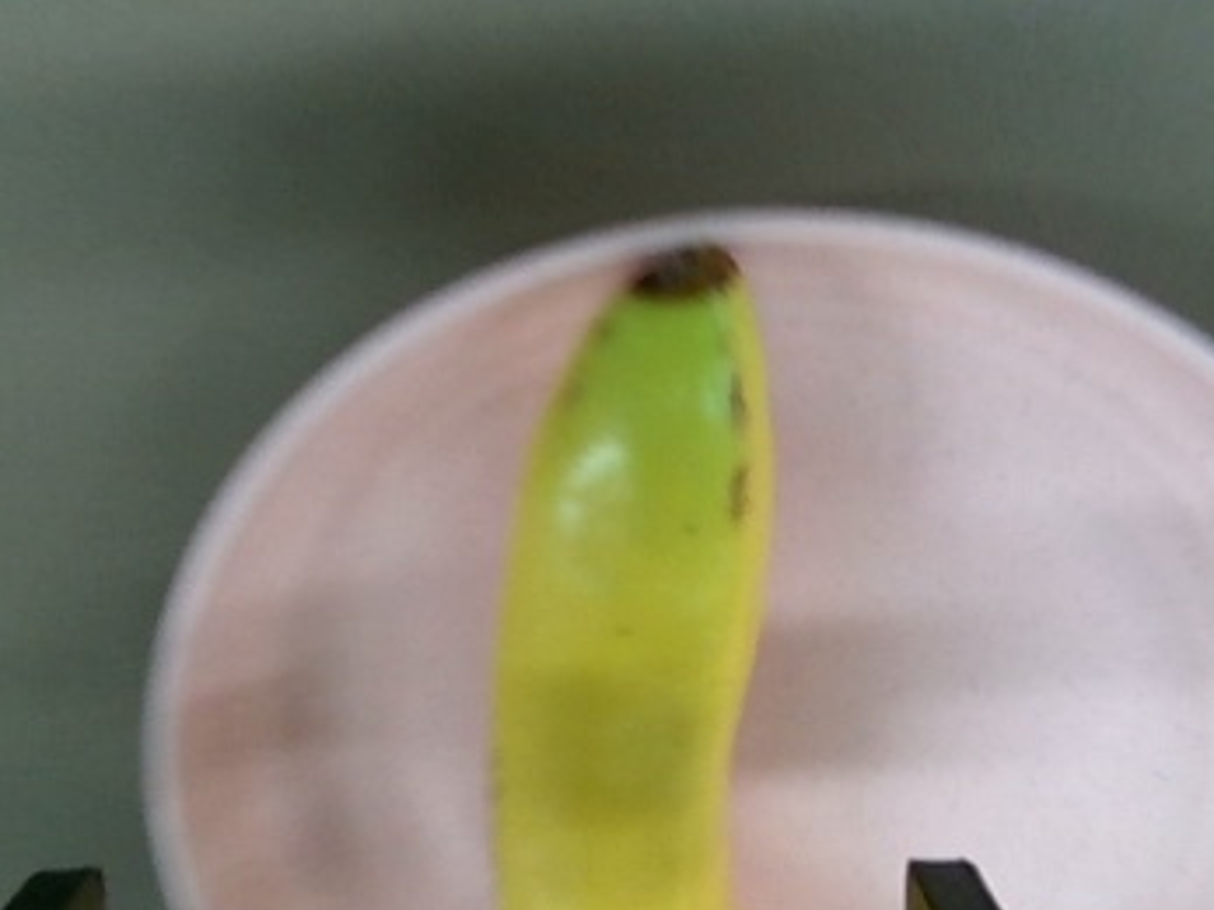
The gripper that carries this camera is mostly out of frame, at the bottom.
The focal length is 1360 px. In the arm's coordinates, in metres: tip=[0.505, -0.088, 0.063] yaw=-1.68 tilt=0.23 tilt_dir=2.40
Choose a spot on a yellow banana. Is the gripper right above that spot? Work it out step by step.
Yellow banana: pixel (634, 736)
Spot straight below the gripper: (551, 738)
Gap right in the image ≈ 0.012 m
Gap up in the image ≈ 0.000 m
Image right, in the arm's axes = (cos(yaw), sin(yaw)) = (cos(-1.68), sin(-1.68)) = (-0.109, -0.994)
Image up, in the arm's axes = (-sin(yaw), cos(yaw)) = (0.994, -0.109)
Move = gap right * image right + gap up * image up = 0.012 * (-0.109, -0.994) + 0.000 * (0.994, -0.109) = (-0.001, -0.012) m
New position = tip + move = (0.505, -0.088) + (-0.001, -0.012) = (0.504, -0.100) m
Length of the move = sqrt((-0.001)^2 + (-0.012)^2) = 0.012 m
Lined up (within 0.02 m)? 0.012 < 0.02, so yes
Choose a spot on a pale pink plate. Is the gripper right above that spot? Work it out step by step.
Pale pink plate: pixel (1114, 635)
Spot straight below the gripper: (551, 738)
Gap right in the image ≈ 0.084 m
Gap up in the image ≈ 0.007 m
Image right, in the arm's axes = (cos(yaw), sin(yaw)) = (cos(-1.68), sin(-1.68)) = (-0.109, -0.994)
Image up, in the arm's axes = (-sin(yaw), cos(yaw)) = (0.994, -0.109)
Move = gap right * image right + gap up * image up = 0.084 * (-0.109, -0.994) + 0.007 * (0.994, -0.109) = (-0.002, -0.084) m
New position = tip + move = (0.505, -0.088) + (-0.002, -0.084) = (0.503, -0.172) m
Length of the move = sqrt((-0.002)^2 + (-0.084)^2) = 0.084 m
Lined up (within 0.02 m)? 0.084 >= 0.02, so no
